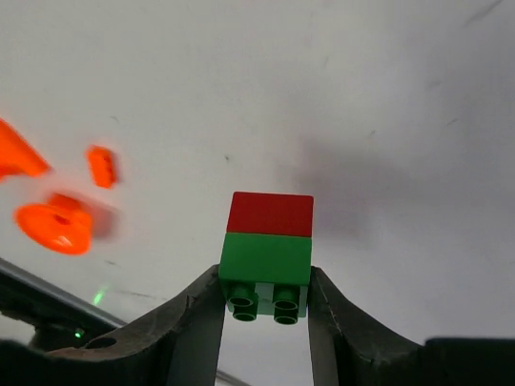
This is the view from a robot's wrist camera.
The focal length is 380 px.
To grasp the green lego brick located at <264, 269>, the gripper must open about 0.030 m.
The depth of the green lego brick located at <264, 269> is 0.127 m.
